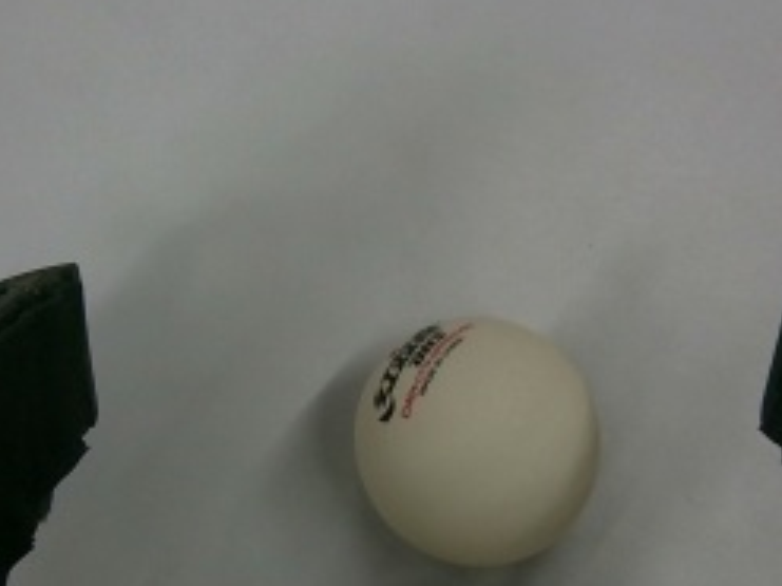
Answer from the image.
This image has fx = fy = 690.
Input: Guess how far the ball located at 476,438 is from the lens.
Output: It's about 99 mm away.
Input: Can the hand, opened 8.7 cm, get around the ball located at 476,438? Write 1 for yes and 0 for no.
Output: 1
